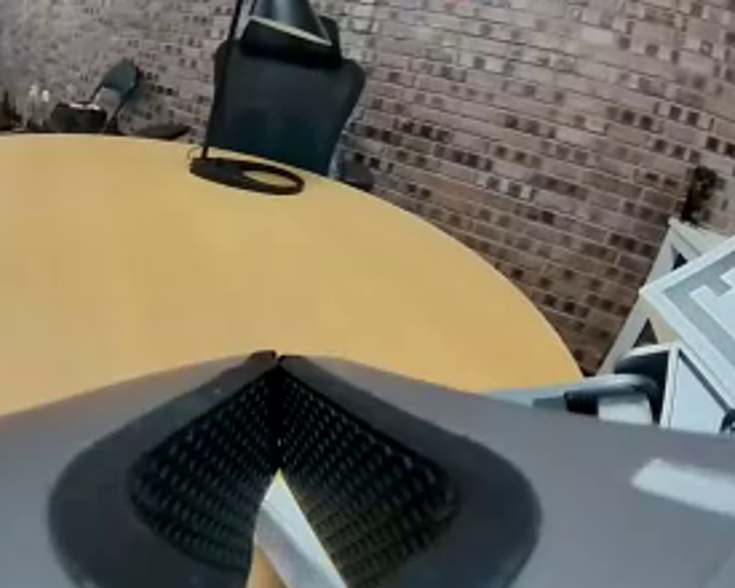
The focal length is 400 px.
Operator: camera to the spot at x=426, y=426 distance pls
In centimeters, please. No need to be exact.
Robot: ~9 centimeters.
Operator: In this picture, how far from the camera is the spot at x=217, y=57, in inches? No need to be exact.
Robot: ~45 inches.
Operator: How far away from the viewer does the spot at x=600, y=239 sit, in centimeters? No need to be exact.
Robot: ~150 centimeters.
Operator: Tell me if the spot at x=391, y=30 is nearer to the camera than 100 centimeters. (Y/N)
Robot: N.
